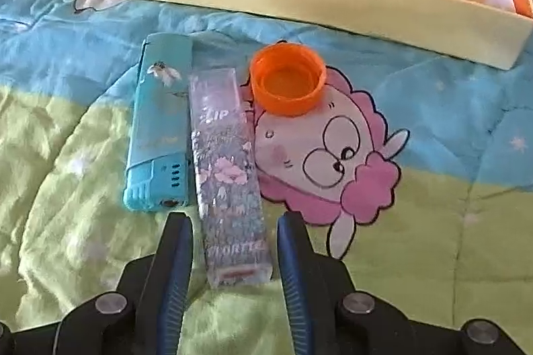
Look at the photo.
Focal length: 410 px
Any idea how wide the orange cap at (289, 74) is?
Answer: 0.032 meters
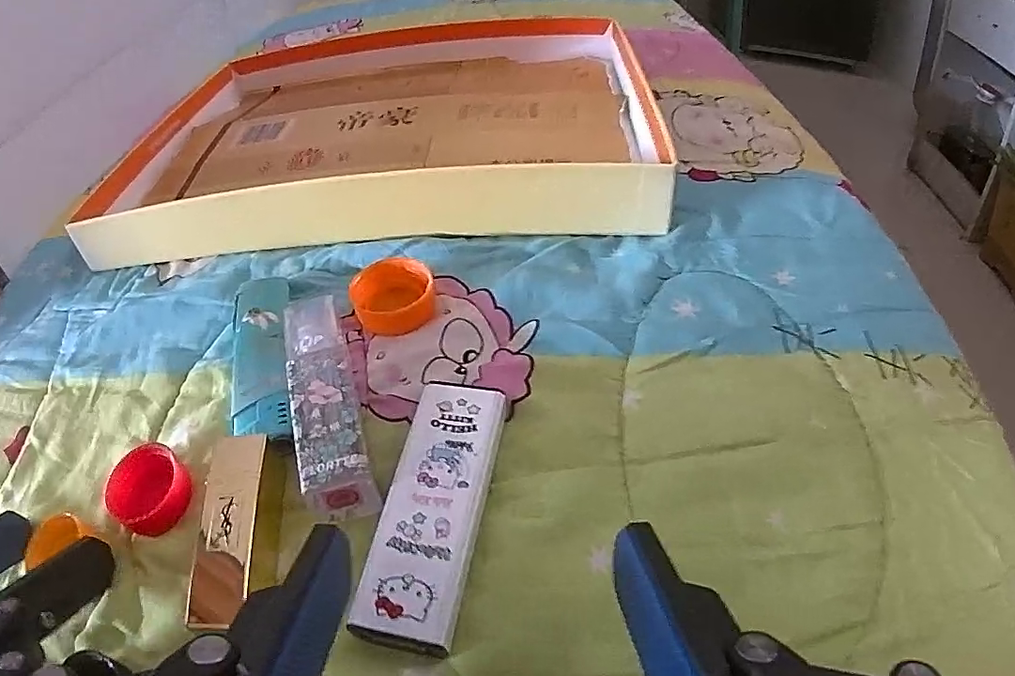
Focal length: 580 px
Any idea how wide the white cartoon-printed box is?
Answer: 0.025 meters
